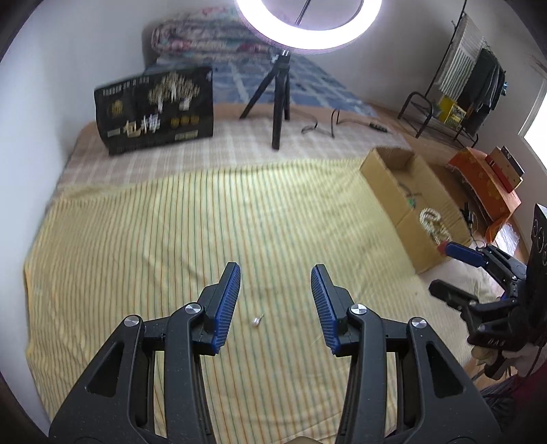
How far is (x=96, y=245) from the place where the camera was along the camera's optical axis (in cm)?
21.4

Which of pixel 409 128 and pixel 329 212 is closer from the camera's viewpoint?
pixel 329 212

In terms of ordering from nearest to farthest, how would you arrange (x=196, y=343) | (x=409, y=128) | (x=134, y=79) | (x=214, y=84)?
(x=196, y=343), (x=134, y=79), (x=214, y=84), (x=409, y=128)

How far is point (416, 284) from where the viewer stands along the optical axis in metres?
0.277

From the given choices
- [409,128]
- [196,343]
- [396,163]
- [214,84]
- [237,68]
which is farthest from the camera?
[409,128]

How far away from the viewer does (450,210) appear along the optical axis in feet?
1.125

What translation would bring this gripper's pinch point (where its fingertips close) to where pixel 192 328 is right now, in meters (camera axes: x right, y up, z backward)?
(-0.031, -0.009, 0.062)

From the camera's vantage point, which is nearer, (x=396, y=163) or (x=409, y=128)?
(x=396, y=163)

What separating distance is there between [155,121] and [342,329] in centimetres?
41.0

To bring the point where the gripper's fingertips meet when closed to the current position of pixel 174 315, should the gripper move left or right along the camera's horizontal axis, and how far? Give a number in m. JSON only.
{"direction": "left", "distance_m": 0.039}

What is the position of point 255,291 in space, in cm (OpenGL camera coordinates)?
(-2.2, -9.0, -23.9)

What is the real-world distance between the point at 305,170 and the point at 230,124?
20.8cm

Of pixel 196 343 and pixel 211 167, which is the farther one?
pixel 211 167

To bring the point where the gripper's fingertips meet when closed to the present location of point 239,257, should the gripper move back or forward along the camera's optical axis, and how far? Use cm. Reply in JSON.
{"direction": "forward", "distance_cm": 12.8}

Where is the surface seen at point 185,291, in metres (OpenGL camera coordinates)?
(-0.103, -0.088, -0.219)

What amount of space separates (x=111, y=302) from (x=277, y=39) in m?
0.468

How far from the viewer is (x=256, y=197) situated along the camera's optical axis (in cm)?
31.9

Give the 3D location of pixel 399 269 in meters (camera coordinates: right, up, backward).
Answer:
(0.201, -0.087, -0.288)

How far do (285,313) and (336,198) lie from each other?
0.211 meters

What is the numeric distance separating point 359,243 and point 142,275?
1.009 feet

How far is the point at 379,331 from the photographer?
62 mm

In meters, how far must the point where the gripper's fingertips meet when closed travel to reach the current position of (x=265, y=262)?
0.134

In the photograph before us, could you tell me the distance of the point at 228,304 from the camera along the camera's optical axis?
0.089m

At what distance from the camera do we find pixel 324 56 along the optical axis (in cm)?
129.7

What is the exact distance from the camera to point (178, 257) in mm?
240

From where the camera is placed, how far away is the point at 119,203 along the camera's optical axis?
26.0 cm

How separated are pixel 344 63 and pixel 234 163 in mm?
1699
